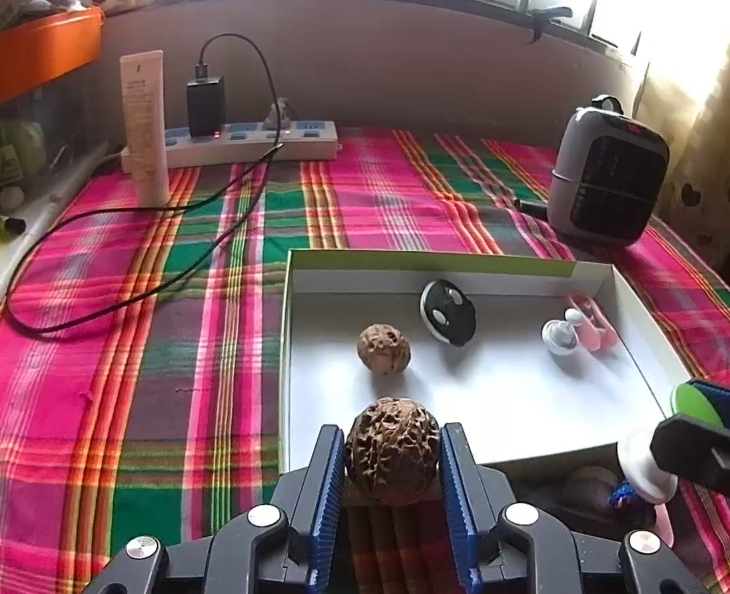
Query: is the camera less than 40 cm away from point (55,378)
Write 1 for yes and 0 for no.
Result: 1
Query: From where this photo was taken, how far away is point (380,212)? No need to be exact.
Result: About 36 cm.
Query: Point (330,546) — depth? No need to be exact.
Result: About 8 cm.
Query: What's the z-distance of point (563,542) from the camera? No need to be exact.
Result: About 6 cm.
